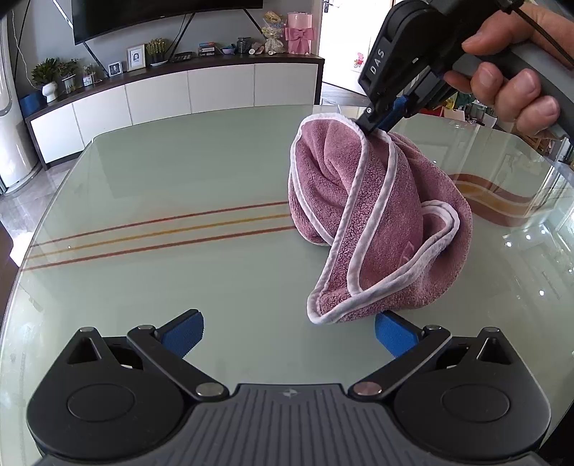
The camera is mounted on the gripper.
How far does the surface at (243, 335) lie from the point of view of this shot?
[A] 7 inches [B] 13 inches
A
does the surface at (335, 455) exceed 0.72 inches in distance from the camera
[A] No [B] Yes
B
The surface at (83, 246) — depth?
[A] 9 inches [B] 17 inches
A
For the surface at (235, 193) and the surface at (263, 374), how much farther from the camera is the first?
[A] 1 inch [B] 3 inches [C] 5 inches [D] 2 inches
C
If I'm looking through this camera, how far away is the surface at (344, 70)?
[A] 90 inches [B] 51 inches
A
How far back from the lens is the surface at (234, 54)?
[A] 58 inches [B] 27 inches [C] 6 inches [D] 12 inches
A
